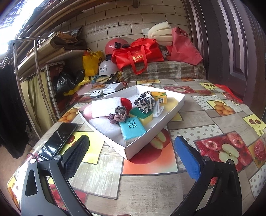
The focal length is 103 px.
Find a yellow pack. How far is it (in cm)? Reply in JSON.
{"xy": [160, 98], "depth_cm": 29.5}
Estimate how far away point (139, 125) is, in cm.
22.7
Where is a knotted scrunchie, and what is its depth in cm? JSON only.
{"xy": [119, 115], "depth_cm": 23.7}
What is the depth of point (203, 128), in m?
0.226
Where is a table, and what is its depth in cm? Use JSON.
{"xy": [199, 114], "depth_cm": 28.3}
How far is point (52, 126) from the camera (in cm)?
30.6
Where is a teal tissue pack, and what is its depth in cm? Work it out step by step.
Pixel: (132, 130)
Edges: (121, 130), (142, 124)
Apparent size = sqrt((142 - 121)^2 + (130 - 124)^2) = 22 px
True size ≈ 4.7 cm
Distance = focal length * true size / apparent size = 103 * 4.7 / 22 = 22.0 cm
